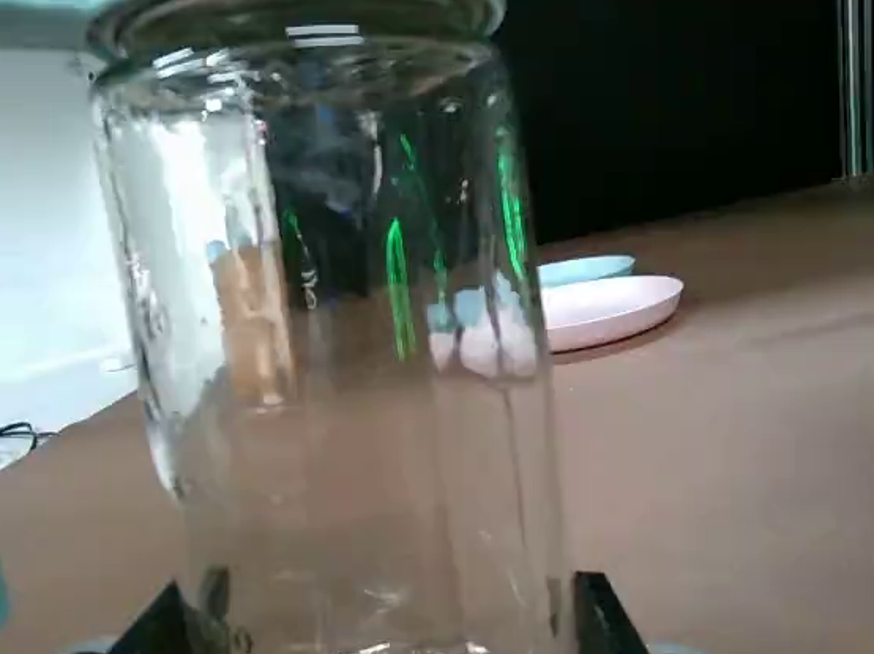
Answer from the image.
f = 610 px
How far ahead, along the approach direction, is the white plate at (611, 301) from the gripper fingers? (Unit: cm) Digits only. 40.5
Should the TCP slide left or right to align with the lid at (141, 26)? left
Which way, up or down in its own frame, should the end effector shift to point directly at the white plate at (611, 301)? up
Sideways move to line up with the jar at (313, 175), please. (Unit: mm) left: 10
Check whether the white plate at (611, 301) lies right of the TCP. yep
